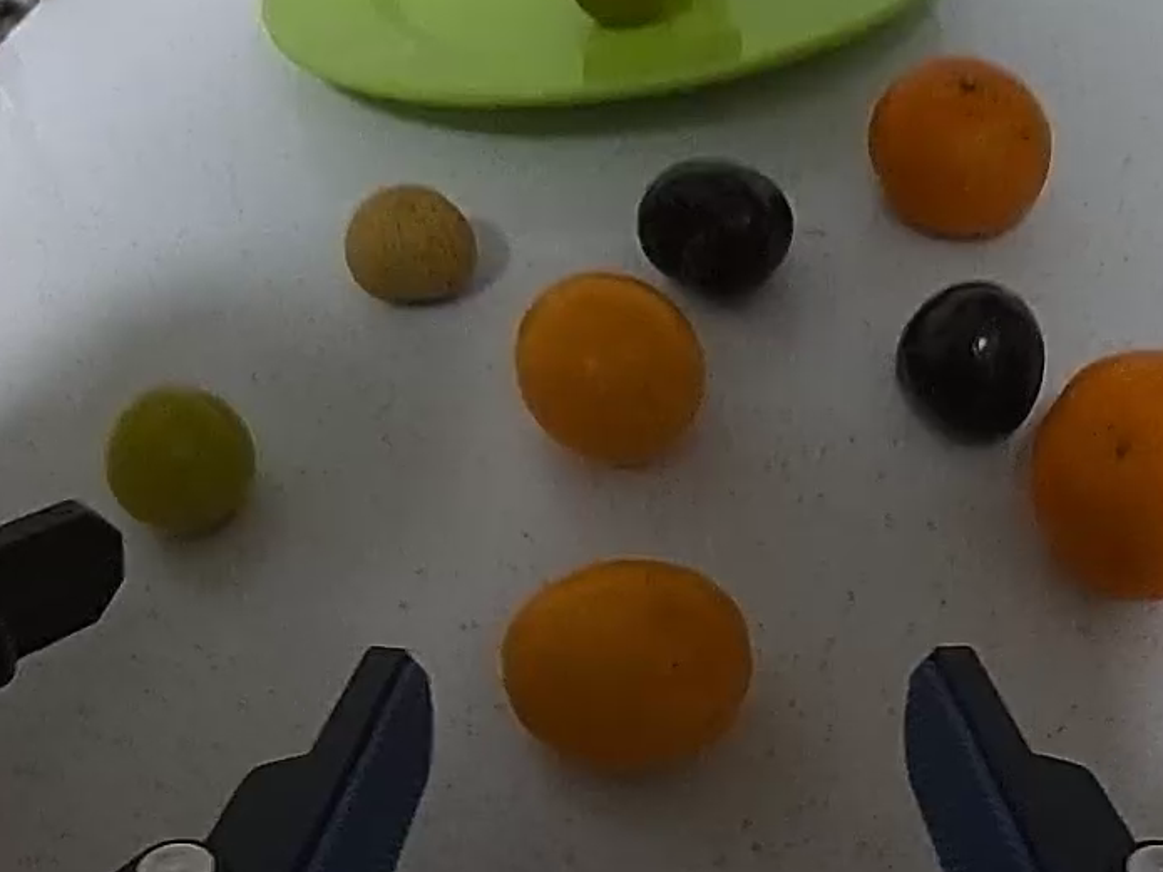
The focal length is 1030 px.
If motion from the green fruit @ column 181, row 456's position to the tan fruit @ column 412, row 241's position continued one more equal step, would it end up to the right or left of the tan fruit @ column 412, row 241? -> right
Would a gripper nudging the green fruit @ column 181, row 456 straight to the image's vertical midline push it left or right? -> right
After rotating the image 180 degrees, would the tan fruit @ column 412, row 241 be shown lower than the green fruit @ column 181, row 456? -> yes
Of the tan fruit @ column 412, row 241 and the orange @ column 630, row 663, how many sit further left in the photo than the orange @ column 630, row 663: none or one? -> one
